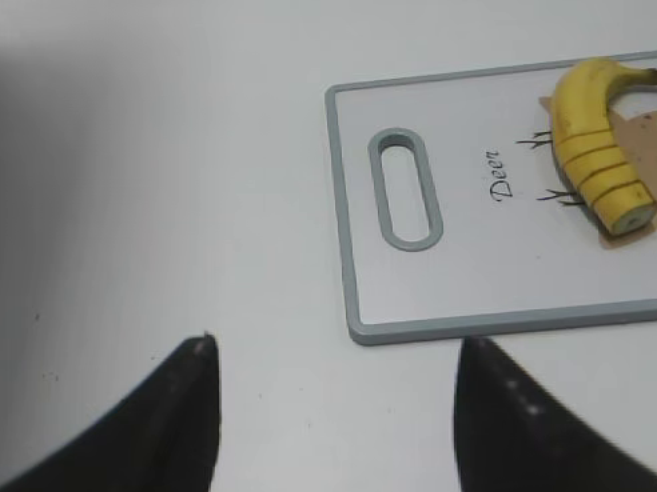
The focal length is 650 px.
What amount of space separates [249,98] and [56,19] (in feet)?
0.743

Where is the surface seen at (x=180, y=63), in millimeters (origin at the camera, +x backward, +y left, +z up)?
(-549, 125, 155)

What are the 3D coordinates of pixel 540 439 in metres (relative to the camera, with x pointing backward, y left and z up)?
(-0.085, -0.027, -0.024)

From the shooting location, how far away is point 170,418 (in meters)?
0.090

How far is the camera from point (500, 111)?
479 mm

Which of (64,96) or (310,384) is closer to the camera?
(310,384)

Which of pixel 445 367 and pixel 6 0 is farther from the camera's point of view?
pixel 6 0

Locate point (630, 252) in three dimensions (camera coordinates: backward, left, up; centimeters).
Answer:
(-39.9, -18.2, -0.4)

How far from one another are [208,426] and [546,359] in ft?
0.964

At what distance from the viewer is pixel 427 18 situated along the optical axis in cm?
56.2

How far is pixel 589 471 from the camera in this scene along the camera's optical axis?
0.254 feet

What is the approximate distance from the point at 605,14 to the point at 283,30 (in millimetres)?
273

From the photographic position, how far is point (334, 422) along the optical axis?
35.4 cm

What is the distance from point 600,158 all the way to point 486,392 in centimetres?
34.9

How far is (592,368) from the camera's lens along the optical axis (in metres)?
0.363

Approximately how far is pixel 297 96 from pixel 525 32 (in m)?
0.200

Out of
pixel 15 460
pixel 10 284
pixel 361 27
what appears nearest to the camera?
pixel 15 460

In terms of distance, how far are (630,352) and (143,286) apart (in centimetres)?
28.8

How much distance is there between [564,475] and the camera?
0.253 ft

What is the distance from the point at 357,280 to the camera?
40.0 cm

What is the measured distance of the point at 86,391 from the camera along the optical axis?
0.373m

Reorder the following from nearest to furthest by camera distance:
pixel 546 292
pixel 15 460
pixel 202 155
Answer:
1. pixel 15 460
2. pixel 546 292
3. pixel 202 155

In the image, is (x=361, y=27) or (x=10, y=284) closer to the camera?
(x=10, y=284)
